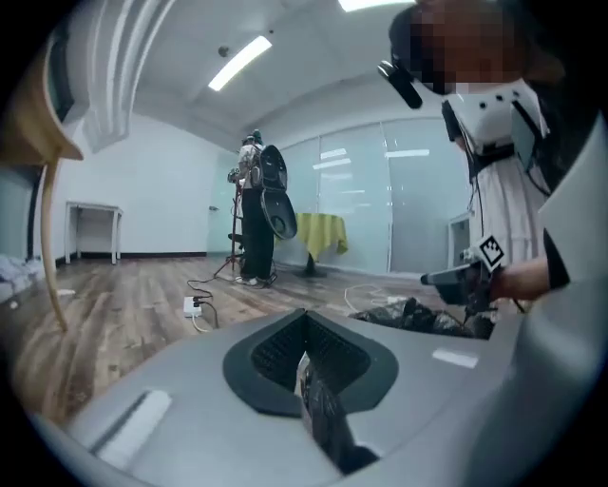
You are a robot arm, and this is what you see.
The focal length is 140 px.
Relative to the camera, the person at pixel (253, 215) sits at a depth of 1222mm.
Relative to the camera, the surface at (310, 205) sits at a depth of 2423mm.
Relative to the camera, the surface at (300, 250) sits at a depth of 2491mm.
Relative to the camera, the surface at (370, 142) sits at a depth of 1901mm.
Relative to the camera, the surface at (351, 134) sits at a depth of 2064mm.
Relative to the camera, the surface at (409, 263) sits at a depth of 1609mm.
